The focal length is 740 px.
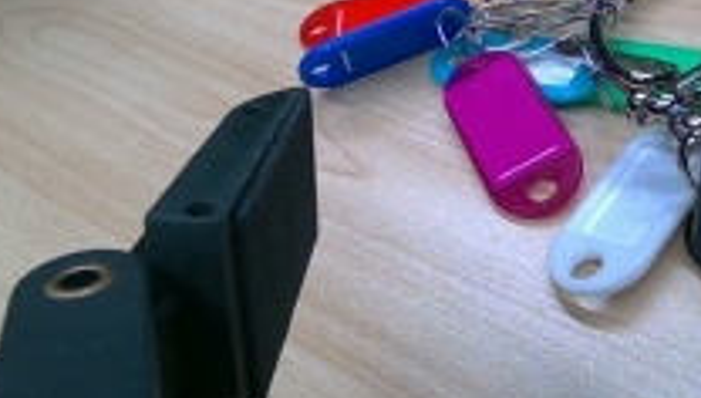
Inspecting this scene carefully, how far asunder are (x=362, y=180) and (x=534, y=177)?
4.1 centimetres

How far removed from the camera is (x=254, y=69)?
0.212m

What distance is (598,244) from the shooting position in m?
0.137

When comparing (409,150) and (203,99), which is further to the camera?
(203,99)

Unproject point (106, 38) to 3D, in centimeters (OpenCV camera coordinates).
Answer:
(-7.8, -5.2, 24.5)

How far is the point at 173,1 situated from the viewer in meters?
0.249

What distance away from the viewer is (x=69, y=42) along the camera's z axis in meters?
0.250

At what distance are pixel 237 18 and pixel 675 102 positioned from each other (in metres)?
0.143

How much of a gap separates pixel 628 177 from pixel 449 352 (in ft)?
0.166

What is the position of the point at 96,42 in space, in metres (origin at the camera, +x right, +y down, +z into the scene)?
(-0.081, -0.051, 0.245)

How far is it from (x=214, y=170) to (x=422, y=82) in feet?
0.382

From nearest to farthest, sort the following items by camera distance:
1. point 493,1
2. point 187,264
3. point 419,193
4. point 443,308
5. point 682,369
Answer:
point 187,264, point 682,369, point 443,308, point 419,193, point 493,1

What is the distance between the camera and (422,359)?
0.140 meters

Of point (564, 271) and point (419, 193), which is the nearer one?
point (564, 271)

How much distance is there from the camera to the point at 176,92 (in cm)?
21.5

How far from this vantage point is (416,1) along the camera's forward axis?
0.664ft

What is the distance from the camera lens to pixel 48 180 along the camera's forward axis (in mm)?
206

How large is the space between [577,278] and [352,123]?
0.073 metres

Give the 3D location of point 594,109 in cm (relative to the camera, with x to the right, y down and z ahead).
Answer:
(5.7, -2.1, 16.5)

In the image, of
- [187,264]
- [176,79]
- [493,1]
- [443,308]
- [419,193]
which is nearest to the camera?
[187,264]

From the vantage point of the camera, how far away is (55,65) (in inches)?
9.56

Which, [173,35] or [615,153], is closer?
[615,153]

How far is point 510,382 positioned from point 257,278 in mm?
71
